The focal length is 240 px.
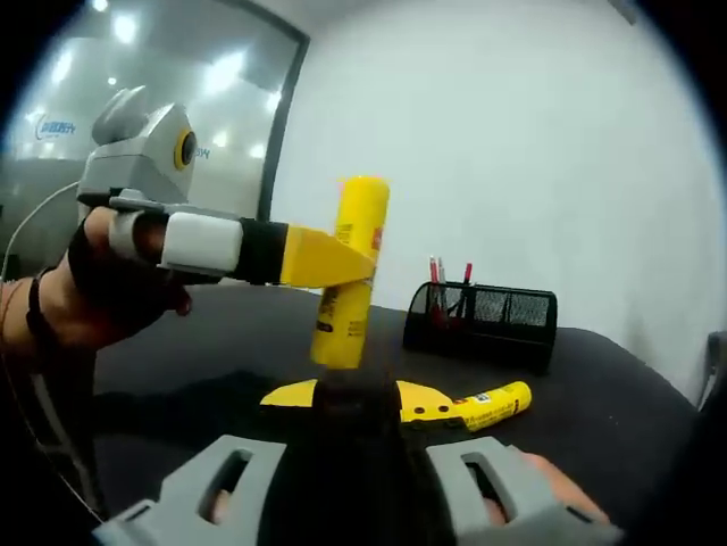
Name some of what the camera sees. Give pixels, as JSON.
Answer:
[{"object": "black mesh holder", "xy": [483, 319]}, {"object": "black table", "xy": [613, 432]}]

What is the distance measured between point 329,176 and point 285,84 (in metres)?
0.746

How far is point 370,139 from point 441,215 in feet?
1.215

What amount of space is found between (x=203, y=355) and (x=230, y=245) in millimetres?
234

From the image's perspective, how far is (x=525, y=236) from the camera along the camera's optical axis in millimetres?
496

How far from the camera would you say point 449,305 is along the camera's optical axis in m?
0.379

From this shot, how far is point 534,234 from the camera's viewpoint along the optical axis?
483 millimetres

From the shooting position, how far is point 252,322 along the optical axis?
15.88 inches

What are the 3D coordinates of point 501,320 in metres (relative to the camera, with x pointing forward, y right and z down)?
(0.329, 0.221, 0.076)

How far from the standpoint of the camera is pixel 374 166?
72.8 cm

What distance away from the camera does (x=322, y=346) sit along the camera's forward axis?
121 mm

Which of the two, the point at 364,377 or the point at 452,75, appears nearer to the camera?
the point at 364,377

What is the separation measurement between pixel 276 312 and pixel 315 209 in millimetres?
477

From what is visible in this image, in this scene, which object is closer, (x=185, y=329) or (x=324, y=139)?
(x=185, y=329)

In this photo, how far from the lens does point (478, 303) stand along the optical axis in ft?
1.162

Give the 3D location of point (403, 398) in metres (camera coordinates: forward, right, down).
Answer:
(0.089, 0.018, 0.052)

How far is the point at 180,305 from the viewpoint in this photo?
13.8 centimetres

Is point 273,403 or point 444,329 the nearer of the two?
point 273,403
